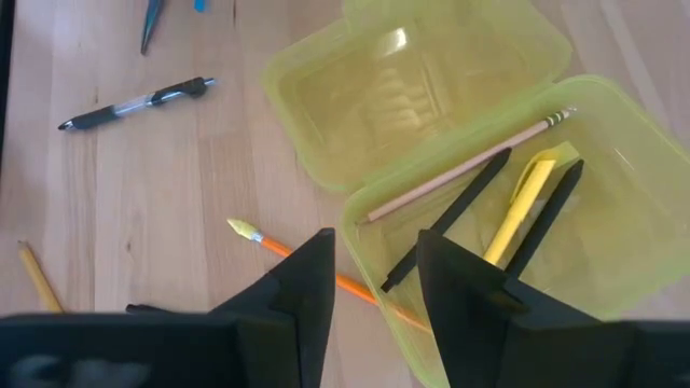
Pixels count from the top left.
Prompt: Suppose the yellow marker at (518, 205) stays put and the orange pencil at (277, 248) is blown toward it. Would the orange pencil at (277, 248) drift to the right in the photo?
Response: yes

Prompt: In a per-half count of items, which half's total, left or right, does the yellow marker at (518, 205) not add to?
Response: left

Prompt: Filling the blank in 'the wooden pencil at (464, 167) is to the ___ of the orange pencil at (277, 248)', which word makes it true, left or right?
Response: right

